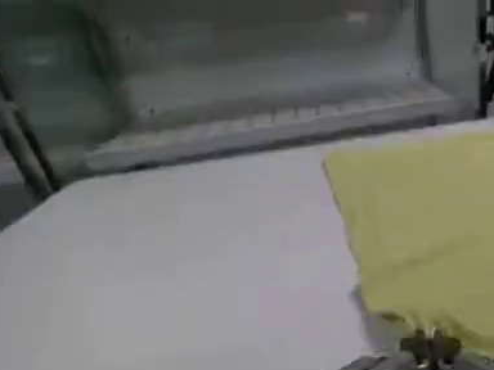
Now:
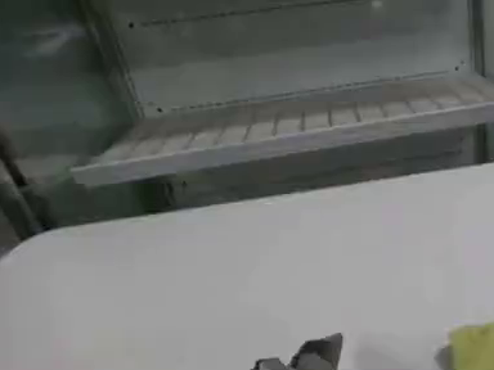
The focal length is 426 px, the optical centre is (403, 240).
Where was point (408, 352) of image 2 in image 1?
[310, 219]
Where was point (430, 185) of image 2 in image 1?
[349, 146]
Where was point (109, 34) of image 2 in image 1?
[109, 45]
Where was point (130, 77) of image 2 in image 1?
[126, 82]
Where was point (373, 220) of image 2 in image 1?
[307, 166]
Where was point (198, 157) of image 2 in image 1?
[187, 145]
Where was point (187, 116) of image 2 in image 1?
[176, 115]
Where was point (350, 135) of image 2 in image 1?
[312, 127]
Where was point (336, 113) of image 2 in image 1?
[302, 110]
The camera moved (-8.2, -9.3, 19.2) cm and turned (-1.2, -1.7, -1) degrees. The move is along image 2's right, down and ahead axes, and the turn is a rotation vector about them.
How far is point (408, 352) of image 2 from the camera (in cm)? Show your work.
In image 1: (310, 219)
Lens distortion: small
With the camera's turn undone = (310, 219) rotated by (1.2, 1.7, 1) degrees = (324, 209)
Disparity in y = 209 − 352 = -143 px
Pixels from centre = 209 − 240 = -31 px
Depth = (focal length × move down − pixels from centre × move ahead) ÷ disparity = (426 × (-9.3) − (-31) × 19.2) ÷ (-143) = (-3961.8 − (-595.2)) ÷ (-143) = -3366.6 ÷ (-143) = 23.5 cm
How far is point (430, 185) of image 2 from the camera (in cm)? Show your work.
In image 1: (349, 146)
Lens distortion: small
With the camera's turn undone = (349, 146) rotated by (1.2, 1.7, 1) degrees = (363, 136)
Disparity in x = 363 − 430 = -67 px
Pixels from centre = 363 − 403 = -40 px
Depth = (focal length × move right − pixels from centre × move ahead) ÷ disparity = (426 × (-8.2) − (-40) × 19.2) ÷ (-67) = (-3493.2 − (-768)) ÷ (-67) = -2725.2 ÷ (-67) = 40.7 cm
